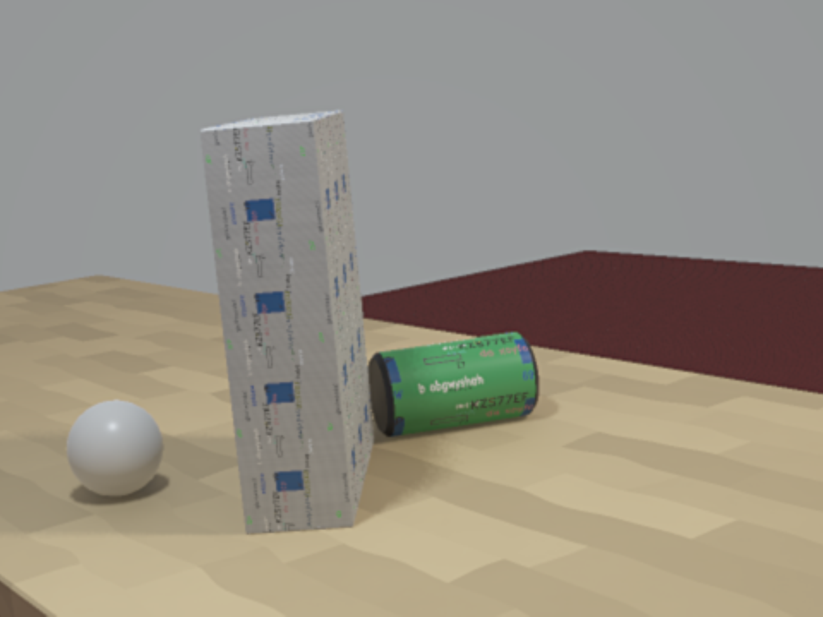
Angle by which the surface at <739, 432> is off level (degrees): 0
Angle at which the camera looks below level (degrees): 10
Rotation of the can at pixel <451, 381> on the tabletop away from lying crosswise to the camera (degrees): 16
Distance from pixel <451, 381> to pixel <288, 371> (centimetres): 22.0
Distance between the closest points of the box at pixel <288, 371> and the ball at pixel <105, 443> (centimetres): 7.3
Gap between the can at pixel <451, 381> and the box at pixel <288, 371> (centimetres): 0.6
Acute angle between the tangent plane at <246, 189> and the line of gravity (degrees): 0
